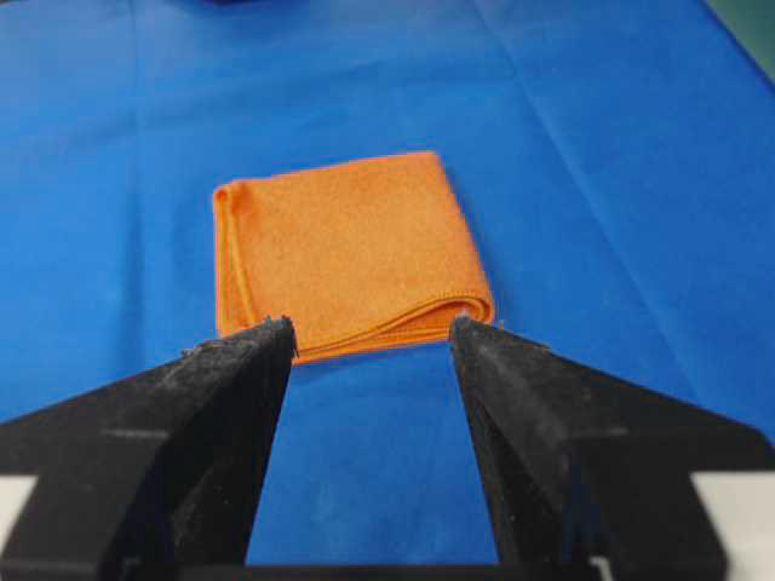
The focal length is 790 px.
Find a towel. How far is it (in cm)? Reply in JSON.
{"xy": [356, 248], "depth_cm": 45.3}
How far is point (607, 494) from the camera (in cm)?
7.7
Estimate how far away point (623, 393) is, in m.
0.10
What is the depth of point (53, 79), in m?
0.64
